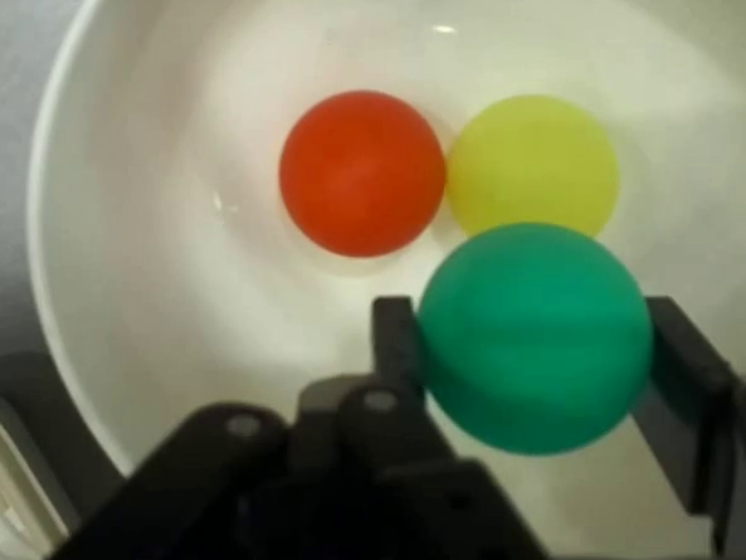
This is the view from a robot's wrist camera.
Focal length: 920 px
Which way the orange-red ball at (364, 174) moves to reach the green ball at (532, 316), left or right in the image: right.
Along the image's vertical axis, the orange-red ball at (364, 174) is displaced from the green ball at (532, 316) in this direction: up.
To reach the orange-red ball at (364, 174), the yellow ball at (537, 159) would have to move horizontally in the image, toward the left.
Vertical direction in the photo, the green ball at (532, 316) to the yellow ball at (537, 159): up.
